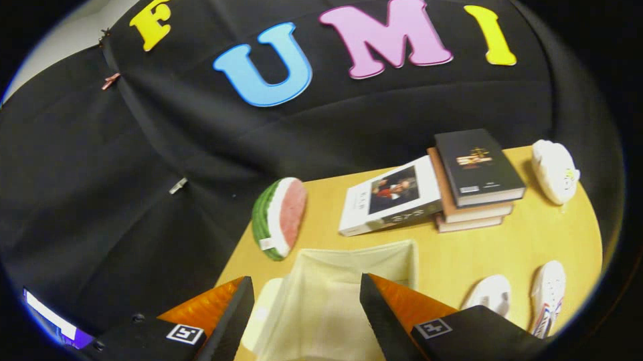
Prompt: Which piece, left or right, would the white book land in if the picture were sliced top to bottom at a point between the white book and the watermelon-slice toy?
Response: Right

Prompt: If you average the pixel positions of the white book and the watermelon-slice toy, is the result to the right or left of the white book?
Response: Left

